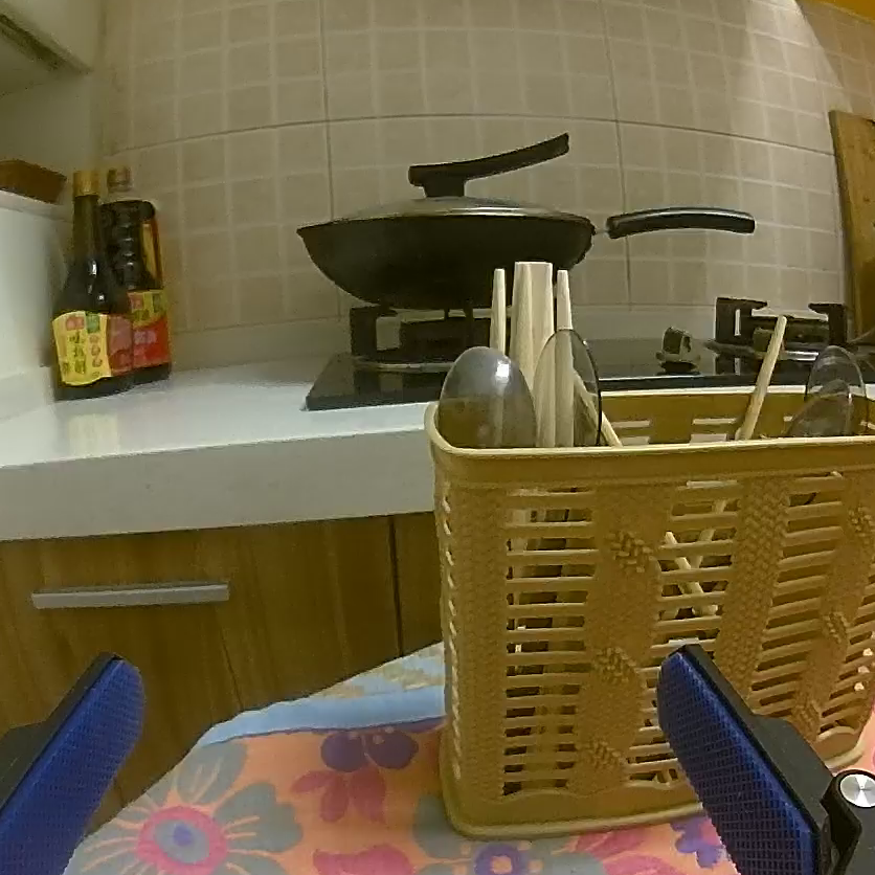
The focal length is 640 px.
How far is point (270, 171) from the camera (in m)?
0.86
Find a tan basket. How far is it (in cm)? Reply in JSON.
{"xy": [777, 553], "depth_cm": 17.1}
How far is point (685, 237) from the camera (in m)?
0.93
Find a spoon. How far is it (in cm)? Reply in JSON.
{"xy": [486, 406], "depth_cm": 21.7}
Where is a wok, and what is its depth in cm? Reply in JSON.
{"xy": [433, 250], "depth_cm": 55.3}
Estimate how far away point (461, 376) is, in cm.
22.1
